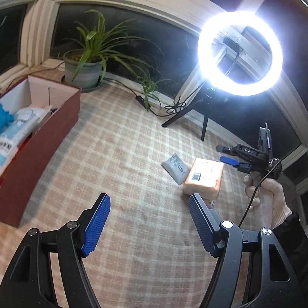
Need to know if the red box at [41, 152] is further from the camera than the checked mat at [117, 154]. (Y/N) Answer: N
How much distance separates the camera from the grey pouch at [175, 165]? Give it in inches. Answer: 15.2
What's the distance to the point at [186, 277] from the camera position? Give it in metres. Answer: 0.225
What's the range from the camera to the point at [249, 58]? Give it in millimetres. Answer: 341
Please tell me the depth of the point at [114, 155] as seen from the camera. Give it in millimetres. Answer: 335
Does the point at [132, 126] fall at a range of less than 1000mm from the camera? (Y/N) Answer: Y
